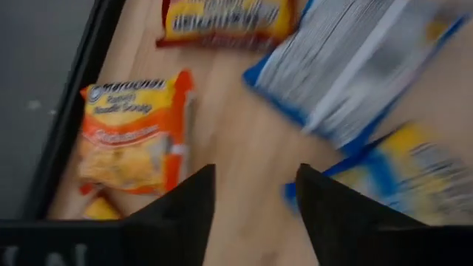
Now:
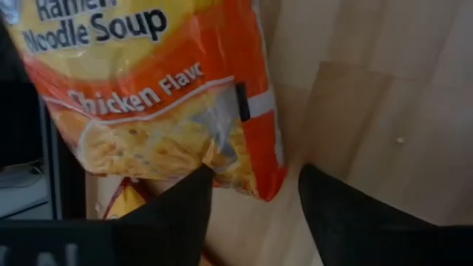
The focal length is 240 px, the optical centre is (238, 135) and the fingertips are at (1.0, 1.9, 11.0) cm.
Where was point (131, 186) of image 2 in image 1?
[103, 197]
